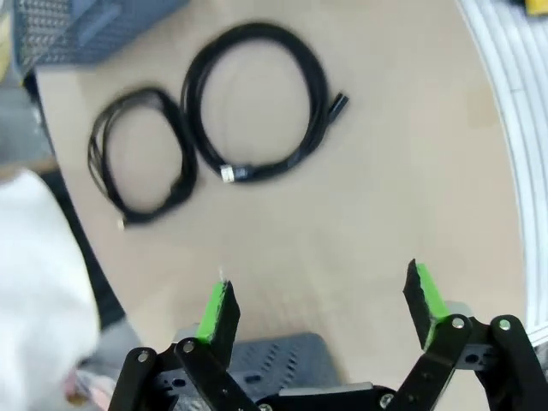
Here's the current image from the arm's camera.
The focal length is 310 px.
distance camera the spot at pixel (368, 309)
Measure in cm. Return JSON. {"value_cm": 35.9}
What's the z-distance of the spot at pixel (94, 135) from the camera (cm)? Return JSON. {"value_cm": 36.0}
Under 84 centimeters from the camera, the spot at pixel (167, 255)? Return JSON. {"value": true}
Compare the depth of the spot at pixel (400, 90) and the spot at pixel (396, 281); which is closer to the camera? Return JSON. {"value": "spot at pixel (400, 90)"}
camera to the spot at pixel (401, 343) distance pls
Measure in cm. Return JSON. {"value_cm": 36.1}
